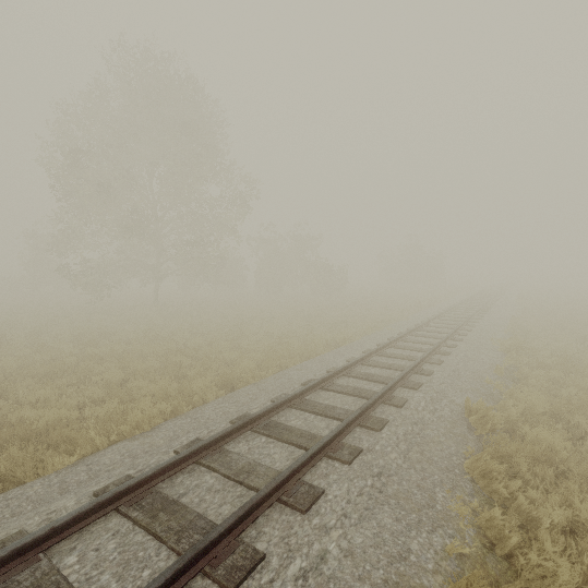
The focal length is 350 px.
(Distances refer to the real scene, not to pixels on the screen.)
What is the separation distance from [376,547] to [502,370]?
7.93 metres

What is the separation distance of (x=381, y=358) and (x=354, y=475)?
6343mm

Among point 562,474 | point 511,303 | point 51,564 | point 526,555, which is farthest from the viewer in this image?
point 511,303

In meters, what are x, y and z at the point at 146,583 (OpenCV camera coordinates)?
(-1.39, 2.74, 3.52)

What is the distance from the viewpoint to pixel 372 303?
2664 cm

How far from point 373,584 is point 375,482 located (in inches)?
60.8

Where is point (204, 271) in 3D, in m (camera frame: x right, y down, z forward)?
(-6.95, -1.83, 27.44)

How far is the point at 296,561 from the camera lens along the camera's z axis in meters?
3.75

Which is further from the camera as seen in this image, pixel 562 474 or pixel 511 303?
pixel 511 303

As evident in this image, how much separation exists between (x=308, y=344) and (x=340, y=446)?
316 inches

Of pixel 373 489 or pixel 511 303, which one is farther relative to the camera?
pixel 511 303

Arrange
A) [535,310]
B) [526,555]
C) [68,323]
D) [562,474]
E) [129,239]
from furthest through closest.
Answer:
[535,310], [129,239], [68,323], [562,474], [526,555]

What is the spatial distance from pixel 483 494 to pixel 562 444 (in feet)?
6.18

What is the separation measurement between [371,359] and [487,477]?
579cm

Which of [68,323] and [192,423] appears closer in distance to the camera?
[192,423]

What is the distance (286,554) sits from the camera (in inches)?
150

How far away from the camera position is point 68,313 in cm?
2194

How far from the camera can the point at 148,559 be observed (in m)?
3.79

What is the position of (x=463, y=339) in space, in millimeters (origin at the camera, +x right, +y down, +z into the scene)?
(6672, 1791, 13646)

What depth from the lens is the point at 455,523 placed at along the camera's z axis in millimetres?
4530

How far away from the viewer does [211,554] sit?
3719mm

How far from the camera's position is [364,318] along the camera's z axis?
67.9 ft
